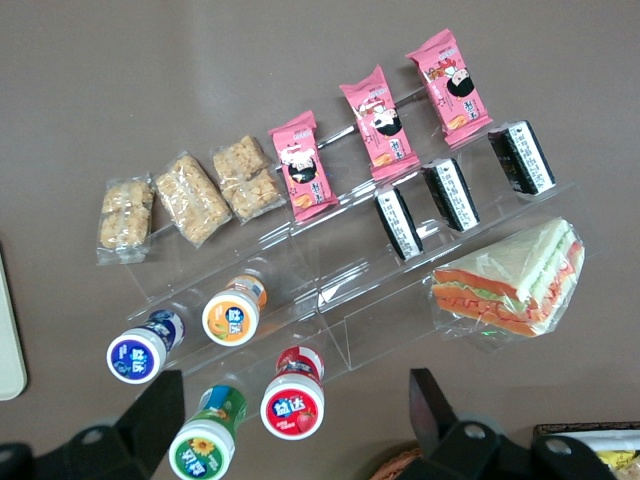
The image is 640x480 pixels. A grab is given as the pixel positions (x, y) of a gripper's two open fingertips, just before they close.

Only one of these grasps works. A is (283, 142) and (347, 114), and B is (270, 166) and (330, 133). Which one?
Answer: B

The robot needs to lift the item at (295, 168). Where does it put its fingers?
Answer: [[280, 185], [330, 160]]

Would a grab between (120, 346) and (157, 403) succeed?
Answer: No

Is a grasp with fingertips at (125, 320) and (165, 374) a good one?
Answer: Yes

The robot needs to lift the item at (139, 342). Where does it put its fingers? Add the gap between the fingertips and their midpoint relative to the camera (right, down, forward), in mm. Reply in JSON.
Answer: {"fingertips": [[122, 322], [169, 370]], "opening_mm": 74, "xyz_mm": [-197, 117, 423]}

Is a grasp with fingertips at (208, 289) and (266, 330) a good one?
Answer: Yes

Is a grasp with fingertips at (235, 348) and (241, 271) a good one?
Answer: Yes

